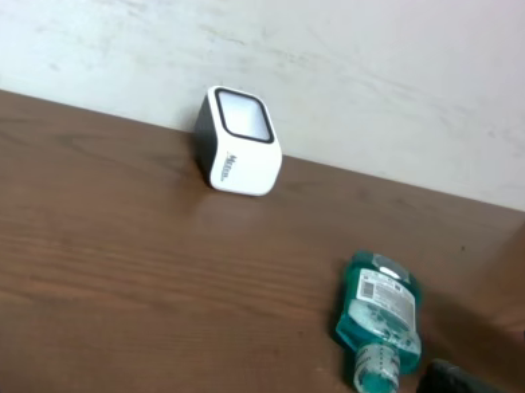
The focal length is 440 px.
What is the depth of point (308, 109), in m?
0.64
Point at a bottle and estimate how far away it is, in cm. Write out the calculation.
Position in the image: (376, 329)
Edge pixels: (336, 325), (415, 325)
Size in pixels = 415 − 336 = 79 px
Actual size ≈ 6.8 cm
Depth = focal length × actual size ÷ size in pixels = 440 × 6.8 ÷ 79 = 37.9 cm
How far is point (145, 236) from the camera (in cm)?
39.7
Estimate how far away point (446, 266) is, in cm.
57.8
